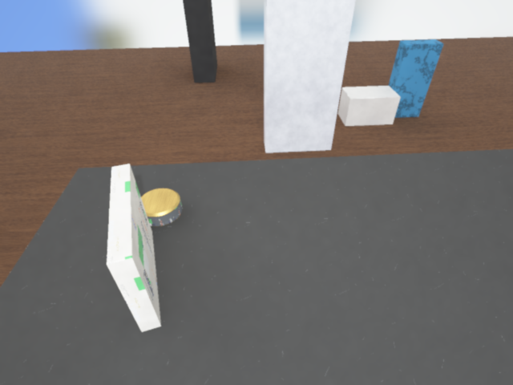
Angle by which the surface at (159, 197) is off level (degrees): 0
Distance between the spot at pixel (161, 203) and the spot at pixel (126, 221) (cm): 22
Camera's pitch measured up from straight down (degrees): 50
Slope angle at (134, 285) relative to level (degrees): 90
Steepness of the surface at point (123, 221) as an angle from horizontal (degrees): 0
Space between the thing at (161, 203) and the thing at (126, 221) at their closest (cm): 1
